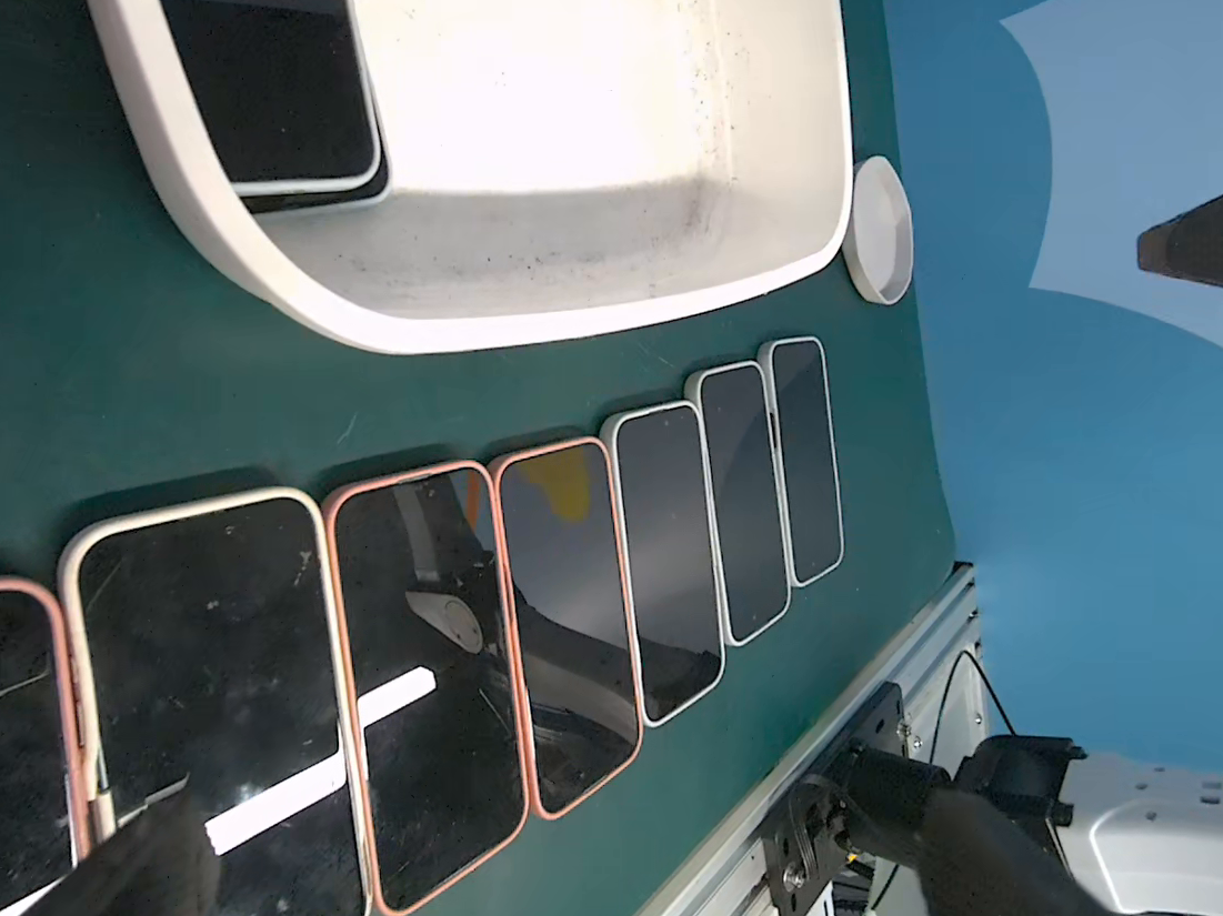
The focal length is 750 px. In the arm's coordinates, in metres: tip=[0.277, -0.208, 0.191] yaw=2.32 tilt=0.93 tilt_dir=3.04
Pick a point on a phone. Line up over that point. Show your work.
Phone: pixel (423, 612)
Spot straight below the gripper: (149, 604)
Gap right in the image ≈ 0.095 m
Gap up in the image ≈ -0.017 m
Image right, in the arm's axes = (cos(yaw), sin(yaw)) = (cos(2.32), sin(2.32)) = (-0.681, 0.732)
Image up, in the arm's axes = (-sin(yaw), cos(yaw)) = (-0.732, -0.681)
Move = gap right · image right + gap up · image up = 0.095 · (-0.681, 0.732) + (-0.017) · (-0.732, -0.681) = (-0.052, 0.081) m
Goal = tip + move = (0.277, -0.208) + (-0.052, 0.081) = (0.225, -0.127) m
Distance to move = √((-0.052)² + 0.081²) = 0.096 m
Lined up before moving (within 0.02 m)? 0.096 ≥ 0.02, so no
